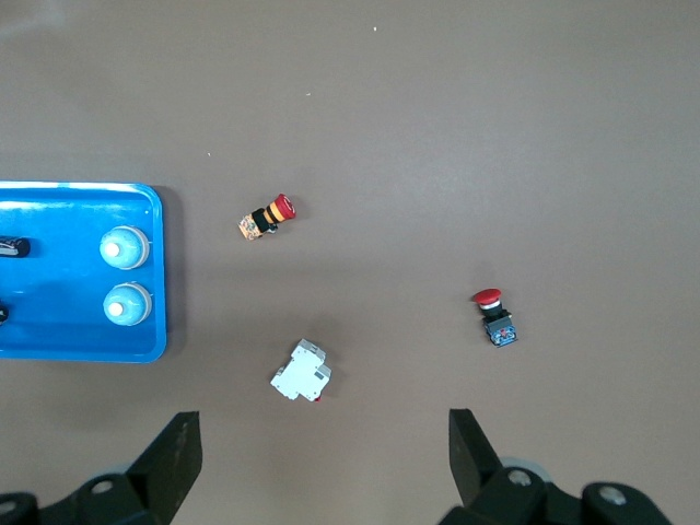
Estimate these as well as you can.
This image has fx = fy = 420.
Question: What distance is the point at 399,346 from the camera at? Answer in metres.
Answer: approx. 0.635 m

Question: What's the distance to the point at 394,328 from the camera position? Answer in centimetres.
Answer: approx. 63.2 cm

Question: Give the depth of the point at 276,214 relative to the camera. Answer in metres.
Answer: approx. 0.590 m

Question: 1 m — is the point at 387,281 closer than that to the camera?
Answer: yes

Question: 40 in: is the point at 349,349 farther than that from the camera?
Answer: no

